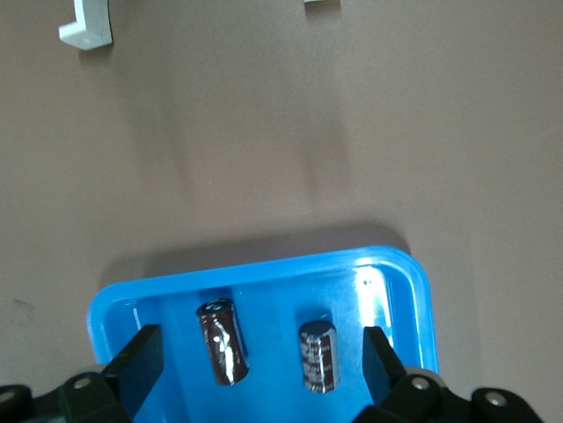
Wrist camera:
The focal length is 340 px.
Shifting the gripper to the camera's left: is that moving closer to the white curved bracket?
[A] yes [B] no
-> [A] yes
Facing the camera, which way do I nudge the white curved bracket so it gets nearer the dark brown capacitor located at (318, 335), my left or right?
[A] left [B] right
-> [A] left
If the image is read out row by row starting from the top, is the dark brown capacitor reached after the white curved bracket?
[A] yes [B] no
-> [A] yes
